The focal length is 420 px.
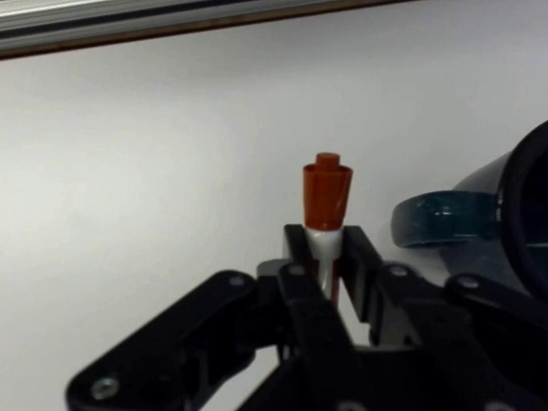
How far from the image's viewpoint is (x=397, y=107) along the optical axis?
299 millimetres

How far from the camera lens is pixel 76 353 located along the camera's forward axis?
27.4 centimetres

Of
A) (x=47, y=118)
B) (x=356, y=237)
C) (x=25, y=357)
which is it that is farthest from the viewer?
(x=47, y=118)

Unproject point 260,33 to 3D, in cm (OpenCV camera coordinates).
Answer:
(-1.1, -12.7, 31.0)

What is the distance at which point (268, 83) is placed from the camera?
0.996ft

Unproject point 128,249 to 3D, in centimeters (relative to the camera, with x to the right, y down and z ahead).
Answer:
(-10.1, 3.1, 28.5)

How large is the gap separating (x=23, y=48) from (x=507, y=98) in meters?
0.35

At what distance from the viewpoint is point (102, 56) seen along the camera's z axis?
0.31 metres

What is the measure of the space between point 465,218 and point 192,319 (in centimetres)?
14.8

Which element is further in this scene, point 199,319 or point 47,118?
point 47,118

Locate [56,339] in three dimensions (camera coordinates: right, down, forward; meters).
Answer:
(-0.148, 0.091, 0.275)

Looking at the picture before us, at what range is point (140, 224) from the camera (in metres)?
0.29

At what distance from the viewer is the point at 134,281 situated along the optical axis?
281mm

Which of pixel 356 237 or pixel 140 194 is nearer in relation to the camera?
pixel 356 237

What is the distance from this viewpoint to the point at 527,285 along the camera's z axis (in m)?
0.18

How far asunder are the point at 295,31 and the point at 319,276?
8.37 inches

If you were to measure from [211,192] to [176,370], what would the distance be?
0.681 ft

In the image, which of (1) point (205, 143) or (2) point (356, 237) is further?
(1) point (205, 143)

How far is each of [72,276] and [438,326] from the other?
257 millimetres

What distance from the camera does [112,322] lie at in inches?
10.89

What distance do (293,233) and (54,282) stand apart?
20.6 centimetres

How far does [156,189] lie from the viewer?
11.48 inches

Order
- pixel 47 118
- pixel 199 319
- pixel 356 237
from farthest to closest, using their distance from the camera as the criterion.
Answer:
1. pixel 47 118
2. pixel 356 237
3. pixel 199 319
